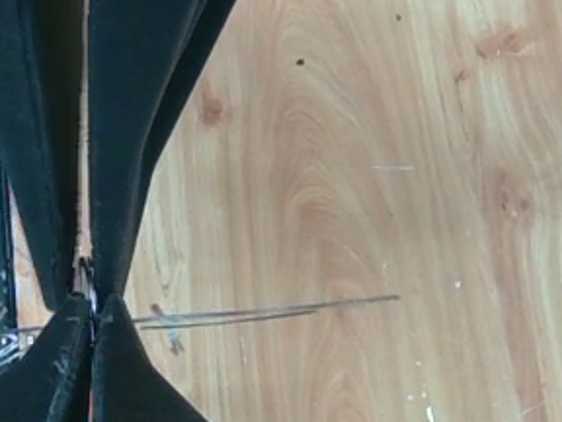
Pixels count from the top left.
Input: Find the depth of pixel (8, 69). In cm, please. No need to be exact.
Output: Depth: 11cm.
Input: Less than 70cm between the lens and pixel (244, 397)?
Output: yes
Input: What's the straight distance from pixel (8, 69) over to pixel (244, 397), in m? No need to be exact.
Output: The distance is about 0.35m.
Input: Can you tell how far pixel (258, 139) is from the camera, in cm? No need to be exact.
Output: Depth: 47cm.
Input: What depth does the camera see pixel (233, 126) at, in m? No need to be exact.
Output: The camera is 0.47m from pixel (233, 126).
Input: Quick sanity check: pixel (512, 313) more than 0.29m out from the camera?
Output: yes
